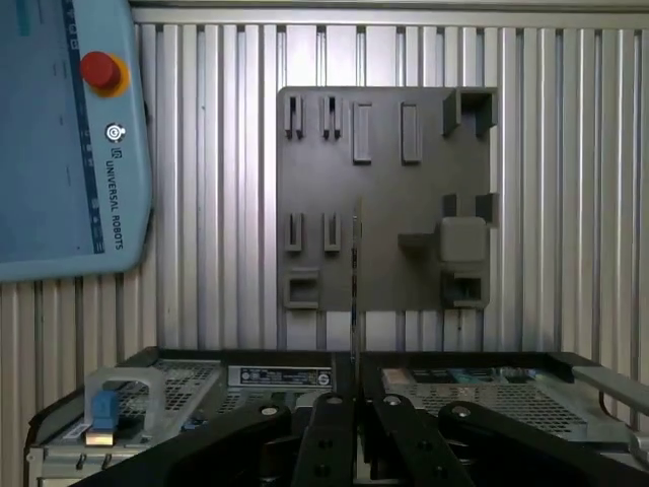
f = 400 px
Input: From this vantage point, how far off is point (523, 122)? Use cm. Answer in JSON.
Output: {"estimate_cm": 40}
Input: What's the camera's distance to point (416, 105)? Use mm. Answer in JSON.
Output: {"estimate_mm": 379}
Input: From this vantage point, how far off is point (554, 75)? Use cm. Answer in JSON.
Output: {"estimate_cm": 40}
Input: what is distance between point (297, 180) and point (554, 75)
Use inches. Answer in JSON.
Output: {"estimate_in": 11}
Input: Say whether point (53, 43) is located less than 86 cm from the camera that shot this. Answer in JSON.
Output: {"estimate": true}
